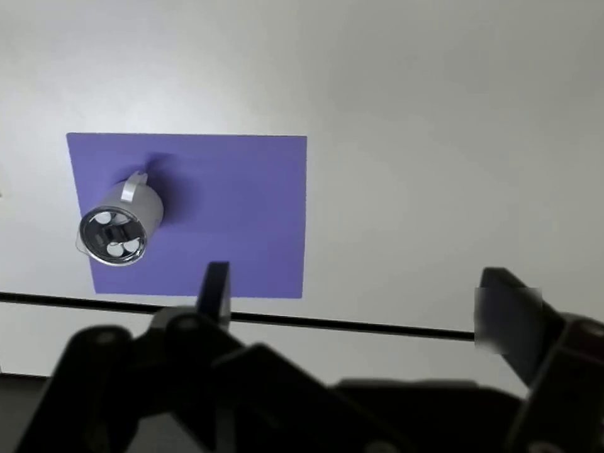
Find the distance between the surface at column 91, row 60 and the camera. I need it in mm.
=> 563 millimeters or so.
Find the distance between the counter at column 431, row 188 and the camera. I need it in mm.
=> 656 millimeters or so.
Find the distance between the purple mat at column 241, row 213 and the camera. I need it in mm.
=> 662 millimeters or so.
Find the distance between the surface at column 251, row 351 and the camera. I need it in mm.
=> 96 millimeters or so.
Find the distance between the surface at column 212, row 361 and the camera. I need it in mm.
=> 97 millimeters or so.
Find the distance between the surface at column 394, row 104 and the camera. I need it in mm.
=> 604 millimeters or so.
